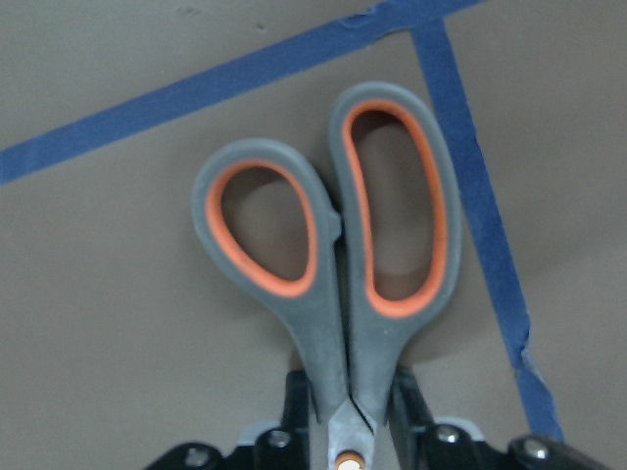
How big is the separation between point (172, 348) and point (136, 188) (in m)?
0.06

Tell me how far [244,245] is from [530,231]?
0.09m

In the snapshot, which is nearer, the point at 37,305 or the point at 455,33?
the point at 455,33

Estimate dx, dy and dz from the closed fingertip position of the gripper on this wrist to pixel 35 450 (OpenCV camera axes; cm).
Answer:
(-11.4, 2.1, 0.5)

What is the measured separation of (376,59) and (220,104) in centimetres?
4.8

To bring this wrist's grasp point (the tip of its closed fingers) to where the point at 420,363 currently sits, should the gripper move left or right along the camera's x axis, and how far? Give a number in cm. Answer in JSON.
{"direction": "right", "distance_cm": 2.2}

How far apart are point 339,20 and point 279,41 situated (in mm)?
18

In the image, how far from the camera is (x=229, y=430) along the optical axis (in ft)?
0.52

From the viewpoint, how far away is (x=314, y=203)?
0.440 ft

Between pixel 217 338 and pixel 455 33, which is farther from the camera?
pixel 217 338

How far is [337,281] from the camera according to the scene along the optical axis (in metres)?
0.14

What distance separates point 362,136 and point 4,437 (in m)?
0.17

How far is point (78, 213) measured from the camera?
0.484 ft

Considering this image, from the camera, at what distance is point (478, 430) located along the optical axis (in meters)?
0.14

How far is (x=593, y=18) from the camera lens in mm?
127

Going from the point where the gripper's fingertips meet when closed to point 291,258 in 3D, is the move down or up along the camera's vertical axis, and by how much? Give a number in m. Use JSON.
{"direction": "up", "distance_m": 0.051}

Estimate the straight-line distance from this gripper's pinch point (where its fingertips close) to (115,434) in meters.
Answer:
0.08

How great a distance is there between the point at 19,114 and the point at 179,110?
0.171ft

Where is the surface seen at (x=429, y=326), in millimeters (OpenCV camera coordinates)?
(37, 29, 146)

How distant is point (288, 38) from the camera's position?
0.13 m

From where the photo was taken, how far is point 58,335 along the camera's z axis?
0.511ft

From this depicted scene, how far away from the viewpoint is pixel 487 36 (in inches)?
5.11

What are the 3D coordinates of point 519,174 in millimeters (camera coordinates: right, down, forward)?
(61, -19, 136)

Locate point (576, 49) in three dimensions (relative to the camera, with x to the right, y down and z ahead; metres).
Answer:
(0.075, -0.053, 0.129)
